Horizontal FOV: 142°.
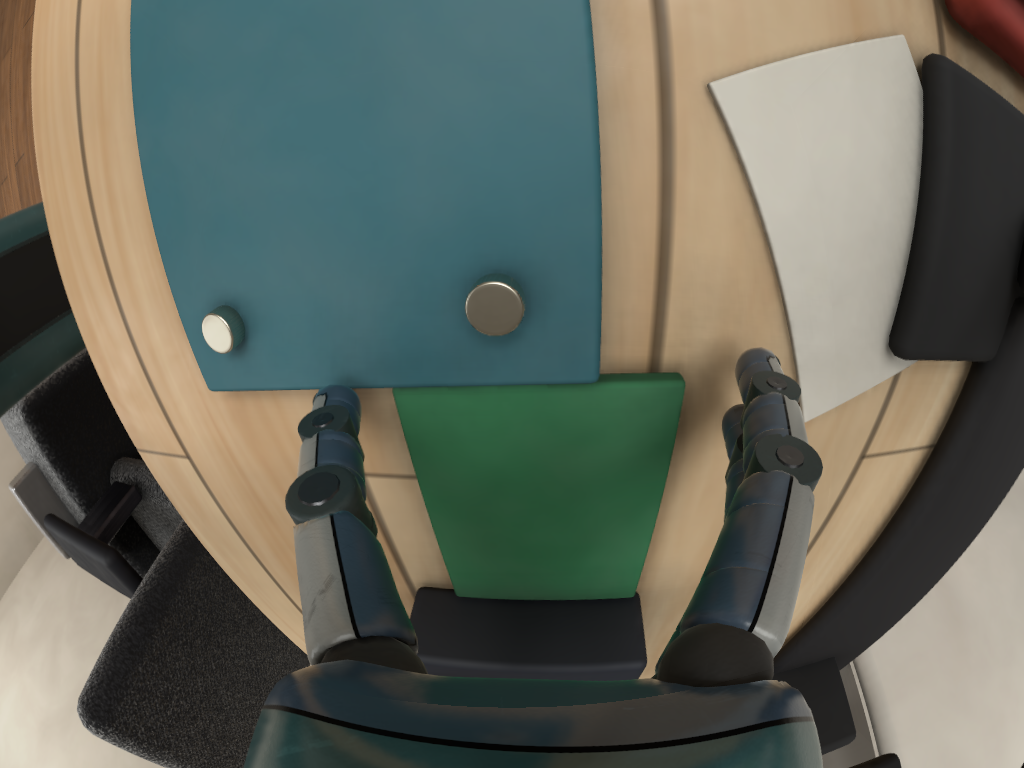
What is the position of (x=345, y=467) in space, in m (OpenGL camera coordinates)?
(-0.038, -0.019, -0.089)

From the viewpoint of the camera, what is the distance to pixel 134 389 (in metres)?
0.162

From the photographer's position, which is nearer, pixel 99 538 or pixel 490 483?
pixel 490 483

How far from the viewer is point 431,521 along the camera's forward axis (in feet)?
0.569

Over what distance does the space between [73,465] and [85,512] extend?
11.5 cm

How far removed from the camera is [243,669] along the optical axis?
1.725ft

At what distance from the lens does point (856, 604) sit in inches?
7.86

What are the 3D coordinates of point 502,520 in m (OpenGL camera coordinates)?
(-0.004, -0.058, -0.168)

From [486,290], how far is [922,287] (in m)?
0.154

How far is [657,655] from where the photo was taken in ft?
0.874

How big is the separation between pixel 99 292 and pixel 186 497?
0.145m

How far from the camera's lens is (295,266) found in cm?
11.3

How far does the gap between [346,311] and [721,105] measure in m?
0.127

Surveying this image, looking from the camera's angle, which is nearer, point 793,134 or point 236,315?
point 793,134

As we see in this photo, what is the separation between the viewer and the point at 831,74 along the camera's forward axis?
71mm

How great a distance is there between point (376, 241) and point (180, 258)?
0.083 m

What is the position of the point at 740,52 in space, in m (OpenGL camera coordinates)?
(0.065, 0.094, -0.077)

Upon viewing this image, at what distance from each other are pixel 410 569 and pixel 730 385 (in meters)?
0.188

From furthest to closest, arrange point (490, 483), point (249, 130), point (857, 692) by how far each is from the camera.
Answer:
point (857, 692)
point (490, 483)
point (249, 130)

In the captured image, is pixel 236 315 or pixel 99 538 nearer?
pixel 236 315

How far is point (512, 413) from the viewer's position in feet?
0.453

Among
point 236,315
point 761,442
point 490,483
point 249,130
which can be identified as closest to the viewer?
point 761,442

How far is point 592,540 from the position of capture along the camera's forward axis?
0.172m
